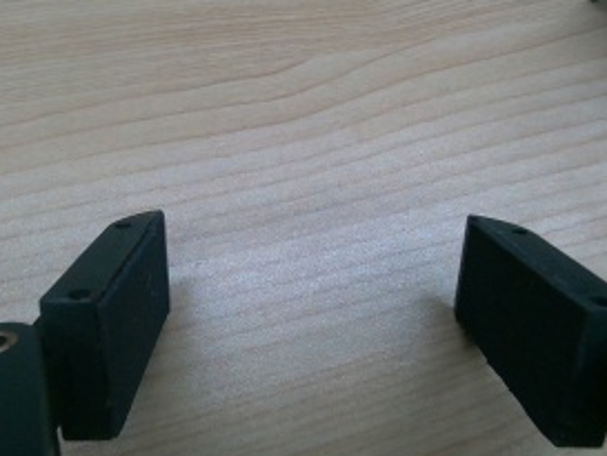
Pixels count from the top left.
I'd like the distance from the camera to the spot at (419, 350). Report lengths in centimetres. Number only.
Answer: 10.9
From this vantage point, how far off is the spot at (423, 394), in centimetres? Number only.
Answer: 10.4
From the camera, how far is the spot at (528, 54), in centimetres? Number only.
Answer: 15.5
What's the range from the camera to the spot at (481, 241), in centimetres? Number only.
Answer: 8.7
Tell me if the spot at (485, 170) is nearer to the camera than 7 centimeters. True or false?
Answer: false
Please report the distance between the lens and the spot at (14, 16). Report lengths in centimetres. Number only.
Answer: 14.8
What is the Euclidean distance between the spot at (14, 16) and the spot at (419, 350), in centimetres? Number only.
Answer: 15.7
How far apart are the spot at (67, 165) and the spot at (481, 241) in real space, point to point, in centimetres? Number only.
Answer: 10.2
